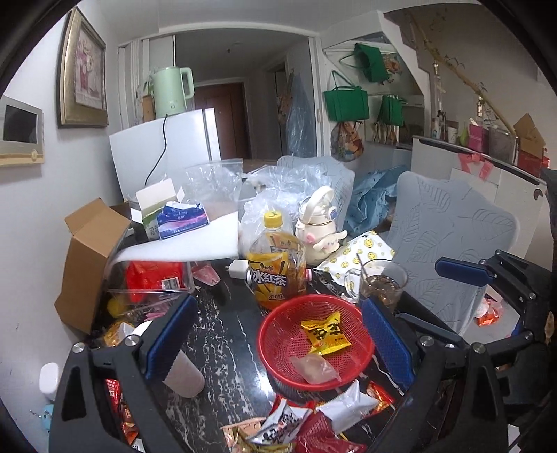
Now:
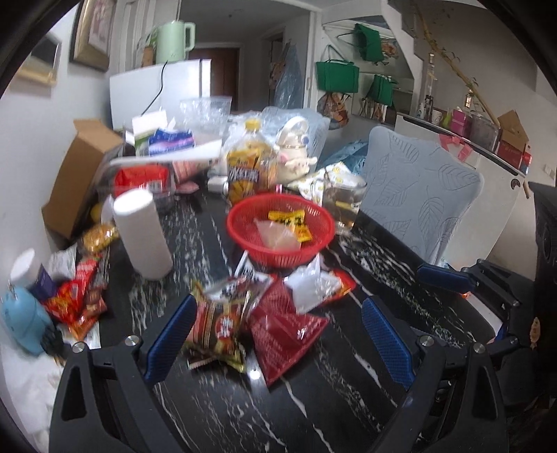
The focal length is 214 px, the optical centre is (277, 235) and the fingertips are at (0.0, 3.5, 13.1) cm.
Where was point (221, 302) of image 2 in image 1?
[264, 445]
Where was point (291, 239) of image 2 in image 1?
[330, 373]
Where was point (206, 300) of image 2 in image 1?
[249, 446]
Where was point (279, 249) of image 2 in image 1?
[317, 382]
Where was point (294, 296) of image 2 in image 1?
[333, 424]
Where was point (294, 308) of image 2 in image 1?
[333, 432]
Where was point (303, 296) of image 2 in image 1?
[343, 422]
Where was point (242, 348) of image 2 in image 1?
out of view
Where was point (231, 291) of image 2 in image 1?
[272, 436]
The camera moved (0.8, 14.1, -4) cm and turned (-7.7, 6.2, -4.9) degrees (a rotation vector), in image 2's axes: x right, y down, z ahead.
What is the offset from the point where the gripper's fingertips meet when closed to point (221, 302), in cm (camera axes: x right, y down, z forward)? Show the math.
In image 1: (264, 445)
Lens distortion: too large to triangulate
Depth by eye ≈ 20.5 cm
Right of the camera ≈ -5.6 cm
Down from the camera ≈ 6.8 cm
Offset = (right, down, depth) - fingertips = (-5.6, 6.8, 20.5) - (0.0, 3.5, 13.1) = (-5.6, 3.3, 7.4) cm
Is that point where the fingertips would close? no
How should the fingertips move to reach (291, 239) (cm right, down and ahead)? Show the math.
In image 1: (330, 373)
Lens distortion: too large to triangulate
Depth by eye ≈ 29.2 cm
Right of the camera = (x - centre x) × depth / focal length = (291 - 277) × 29.2 / 214 = 1.9 cm
Down from the camera = (y - centre y) × depth / focal length = (239 - 235) × 29.2 / 214 = 0.5 cm
Offset = (right, down, depth) - fingertips = (1.9, 0.5, 29.2) - (0.0, 3.5, 13.1) = (1.9, -3.0, 16.1) cm
Is that point where the fingertips would close? no
